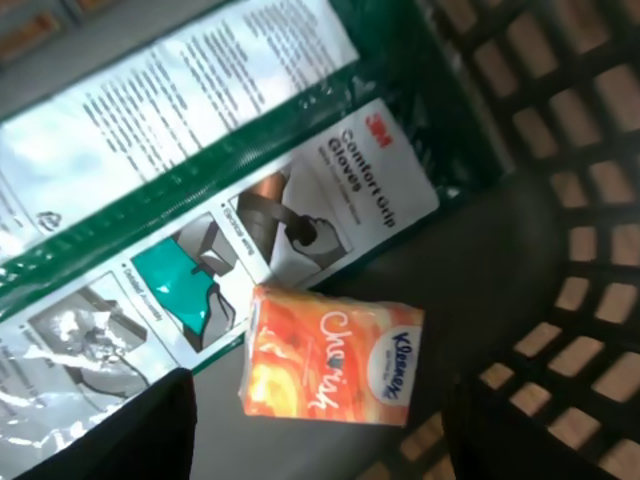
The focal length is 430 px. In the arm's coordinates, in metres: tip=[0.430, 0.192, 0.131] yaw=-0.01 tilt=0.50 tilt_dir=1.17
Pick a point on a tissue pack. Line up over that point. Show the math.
Tissue pack: at (327, 350)
Where the gripper would land: (273, 325)
Error right in the picture ≈ 0.022 m
Error up in the picture ≈ -0.010 m
Picture right, in the arm's axes = (cos(yaw), sin(yaw)) = (cos(-0.01), sin(-0.01)) = (1.000, -0.010)
Picture up, in the arm's axes = (-sin(yaw), cos(yaw)) = (0.010, 1.000)
Move = error right * picture right + error up * picture up = 0.022 * (1.000, -0.010) + (-0.010) * (0.010, 1.000) = (0.022, -0.010) m
Target = tip + move = (0.430, 0.192) + (0.022, -0.010) = (0.452, 0.182) m
Distance to move = sqrt(0.022^2 + (-0.010)^2) = 0.024 m
Lined up already (within 0.02 m)? 0.024 >= 0.02, so no
